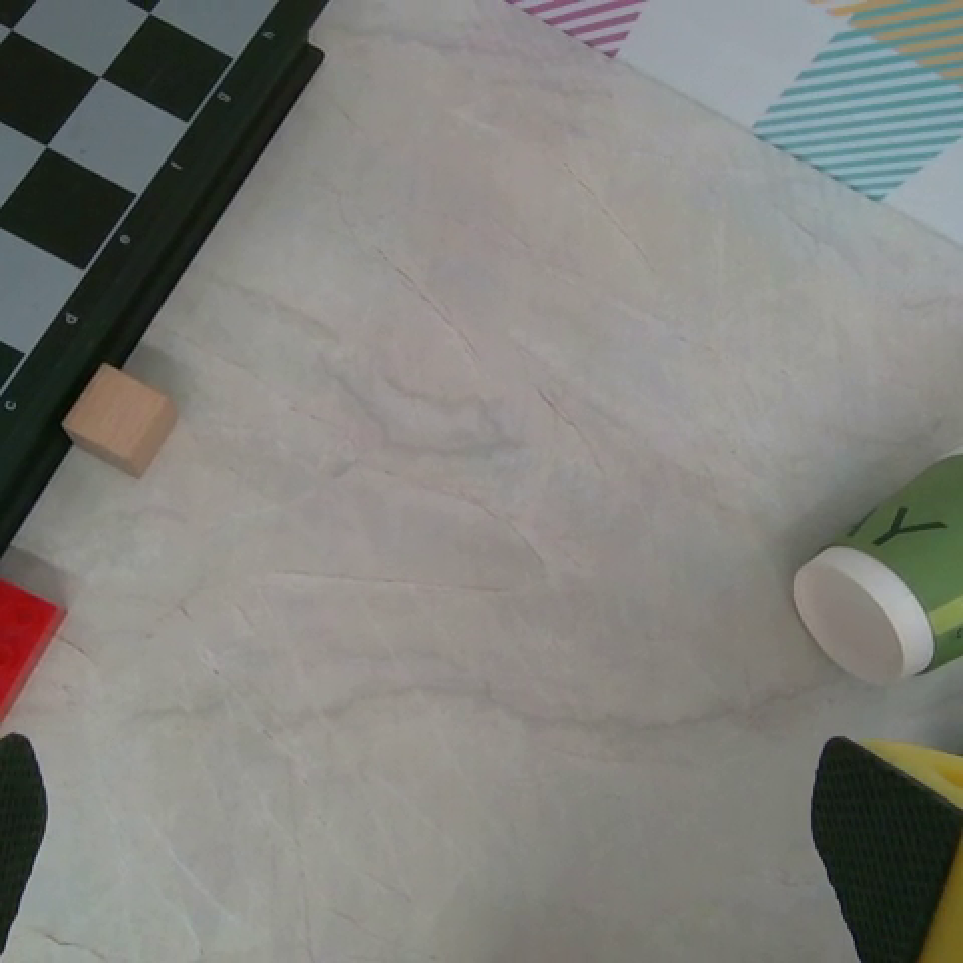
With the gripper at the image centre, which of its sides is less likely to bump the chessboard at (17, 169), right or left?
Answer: right
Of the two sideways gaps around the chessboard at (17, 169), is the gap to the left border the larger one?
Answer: no
